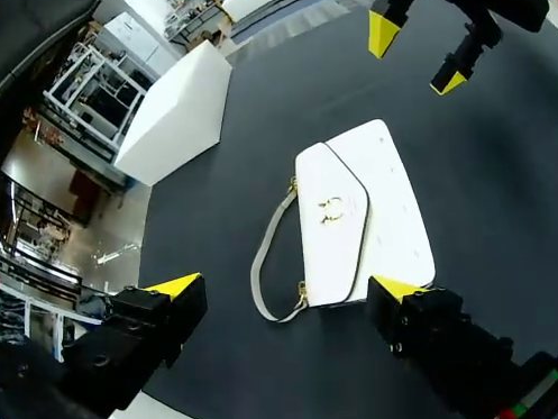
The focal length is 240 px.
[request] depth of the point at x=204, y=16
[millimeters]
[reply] approx. 3530 millimeters
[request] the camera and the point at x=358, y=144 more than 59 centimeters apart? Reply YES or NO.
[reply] NO
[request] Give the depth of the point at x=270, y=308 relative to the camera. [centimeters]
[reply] approx. 31.0 centimeters
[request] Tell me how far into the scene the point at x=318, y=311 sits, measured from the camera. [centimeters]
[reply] approx. 27.5 centimeters
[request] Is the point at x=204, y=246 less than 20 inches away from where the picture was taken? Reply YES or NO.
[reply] YES
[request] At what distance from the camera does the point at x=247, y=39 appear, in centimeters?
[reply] approx. 92.8 centimeters
